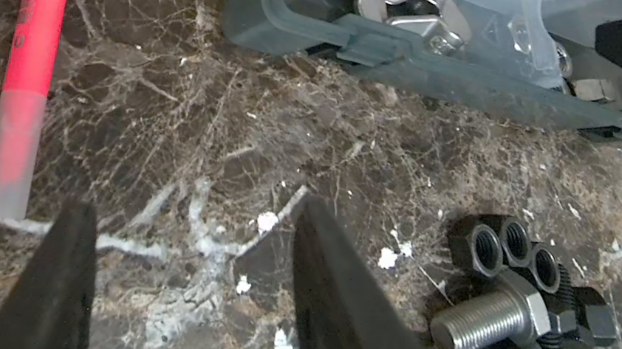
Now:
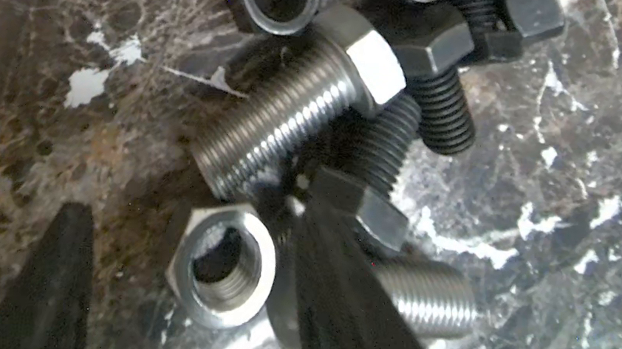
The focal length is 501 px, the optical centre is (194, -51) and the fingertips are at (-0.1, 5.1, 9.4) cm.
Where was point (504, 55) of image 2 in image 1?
[586, 341]
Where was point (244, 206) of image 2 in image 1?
out of view
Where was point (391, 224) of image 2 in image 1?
out of view
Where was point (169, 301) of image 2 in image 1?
out of view
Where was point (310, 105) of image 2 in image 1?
[502, 322]
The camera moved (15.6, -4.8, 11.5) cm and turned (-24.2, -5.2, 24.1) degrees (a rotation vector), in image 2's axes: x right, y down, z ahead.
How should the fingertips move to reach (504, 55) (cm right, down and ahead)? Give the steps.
Same point in image 1: (586, 341)
Lens distortion: small
Corrected for the turn = (586, 341) rotated by (24.2, 5.2, -24.1) degrees = (678, -81)
Parallax in x = 678 - 504 = 174 px
Pixels from centre = 678 - 194 = 484 px
Depth = (focal length * move right - pixels from centre * move ahead) / parallax = (501 * 15.6 - 484 * 11.5) / 174 = (7815.6 - 5566) / 174 = 2249.6 / 174 = 12.9 cm
Right of the camera = (x - centre x) * depth / focal length = (504 - 194) * 12.9 / 501 = 8.0 cm
Down from the camera = (y - centre y) * depth / focal length = (55 - (-51)) * 12.9 / 501 = 2.7 cm
From the fingertips = (right, down, depth) - fingertips = (8.0, 2.7, 12.9) - (-0.1, 5.1, 9.4) = (8.1, -2.4, 3.5) cm
Would the fingertips close on that exact spot? no
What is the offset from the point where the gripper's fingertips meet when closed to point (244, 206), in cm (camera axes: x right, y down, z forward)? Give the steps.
Same point in image 1: out of view, so can't triangulate
Estimated depth: about 11.1 cm
Right of the camera: about 1.1 cm
Down from the camera: about 5.4 cm
From the fingertips = (right, down, depth) - fingertips = (1.1, 5.4, 11.1) - (-0.1, 5.1, 9.4) = (1.2, 0.3, 1.7) cm
Would the fingertips close on that exact spot? maybe
